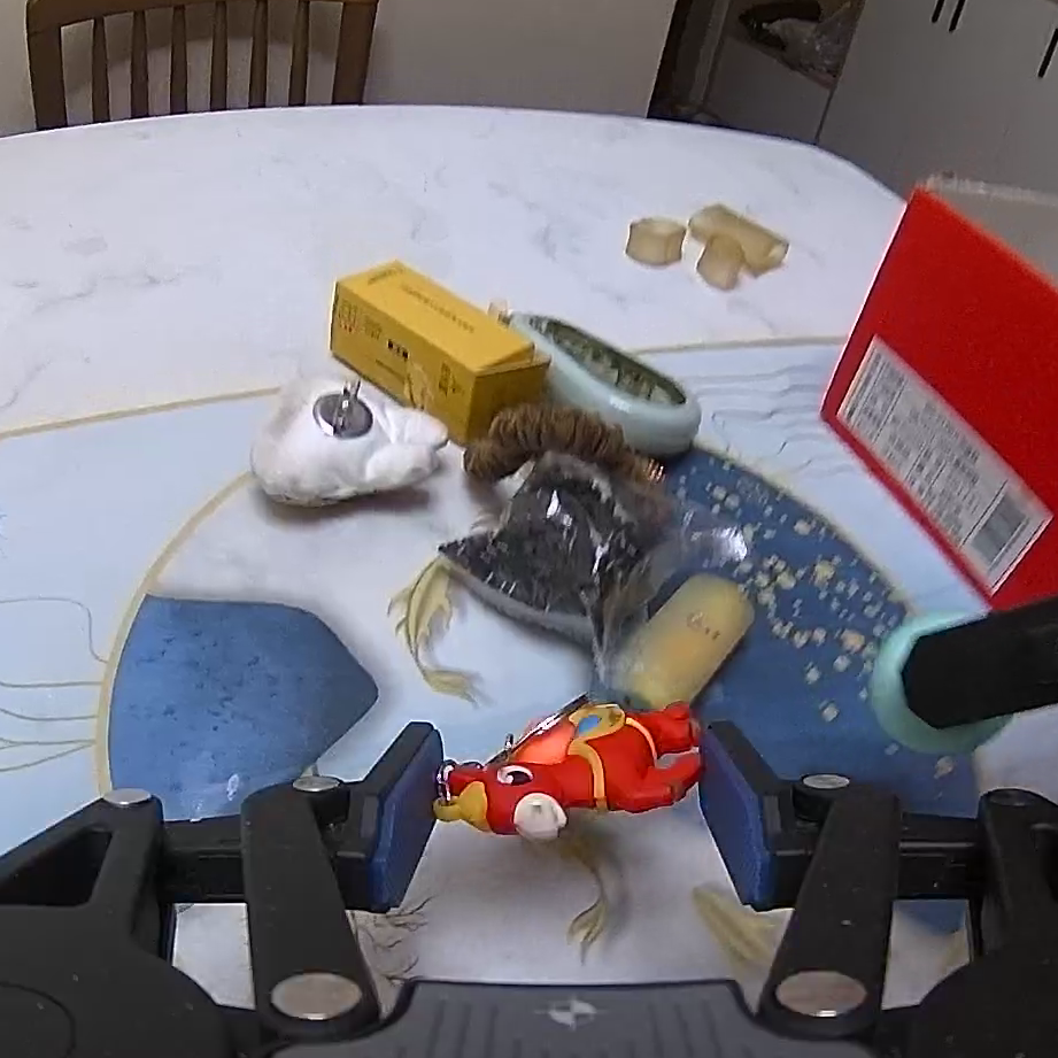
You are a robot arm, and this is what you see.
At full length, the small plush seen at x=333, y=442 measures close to 6 cm.
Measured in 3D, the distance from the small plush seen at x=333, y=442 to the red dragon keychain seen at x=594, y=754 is 14 cm.
